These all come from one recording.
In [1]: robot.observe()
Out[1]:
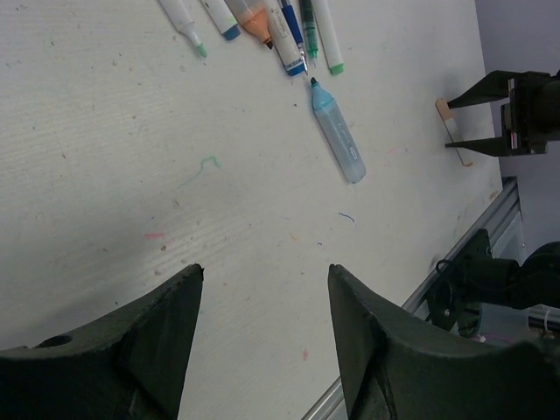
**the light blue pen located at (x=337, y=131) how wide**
2.1 cm

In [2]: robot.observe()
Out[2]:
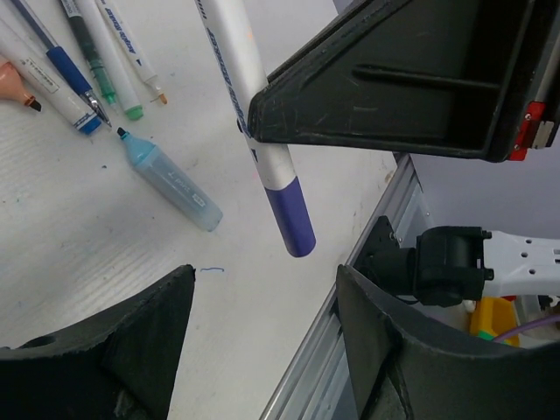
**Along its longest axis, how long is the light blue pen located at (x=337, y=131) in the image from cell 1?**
10.2 cm

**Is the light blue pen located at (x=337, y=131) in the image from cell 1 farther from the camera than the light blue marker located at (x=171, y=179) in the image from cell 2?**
yes

